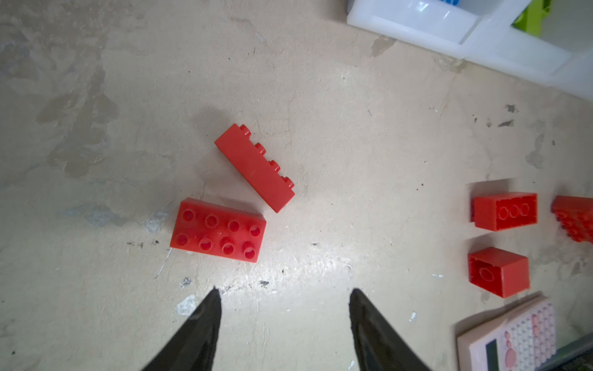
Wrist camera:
(1) Estimate the distance from the camera to point (112, 59).
Solution: roughly 14.9 cm
(2) Compare the depth of point (342, 175) and point (218, 56); which is closer to the camera?
Solution: point (218, 56)
(3) If you measured straight from point (468, 109) to point (218, 56) with a ruler, what would you get?
Solution: roughly 26.3 cm
(4) I'm wondering how far point (232, 128) is from point (342, 175).
Solution: roughly 10.9 cm
(5) Distance of point (468, 109) from camera < 14 cm? Return a boolean.
Solution: false
(6) Let me know the depth of point (232, 128).
Solution: roughly 14.0 cm
(7) So is point (199, 162) further from the camera than 22 cm, would you say? Return a boolean.
Solution: false
(8) In this picture, how far from the camera is point (90, 220)?
Solution: roughly 15.0 cm
